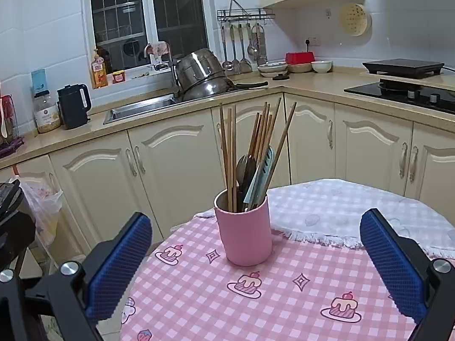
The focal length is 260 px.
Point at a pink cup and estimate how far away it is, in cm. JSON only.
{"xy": [244, 232], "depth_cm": 36.2}
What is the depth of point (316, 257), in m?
0.383
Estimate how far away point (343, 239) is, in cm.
40.3
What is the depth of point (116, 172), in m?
1.130
